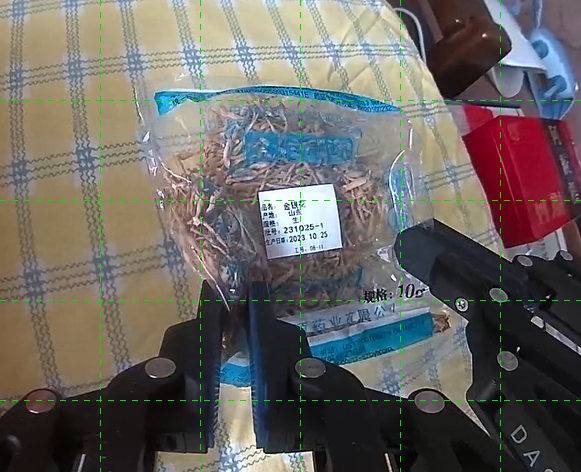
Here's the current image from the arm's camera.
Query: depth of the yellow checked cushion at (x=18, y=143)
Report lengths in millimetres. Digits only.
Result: 127
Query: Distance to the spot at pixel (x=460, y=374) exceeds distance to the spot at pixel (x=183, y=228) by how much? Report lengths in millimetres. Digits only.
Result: 76
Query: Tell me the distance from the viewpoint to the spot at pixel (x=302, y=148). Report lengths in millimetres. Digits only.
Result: 145
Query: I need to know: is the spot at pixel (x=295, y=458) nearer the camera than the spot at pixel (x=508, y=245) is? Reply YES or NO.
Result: YES
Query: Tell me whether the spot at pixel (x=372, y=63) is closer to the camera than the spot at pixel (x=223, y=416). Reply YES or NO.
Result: NO
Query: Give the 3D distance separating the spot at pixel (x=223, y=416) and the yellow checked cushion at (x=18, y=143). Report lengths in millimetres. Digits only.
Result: 141
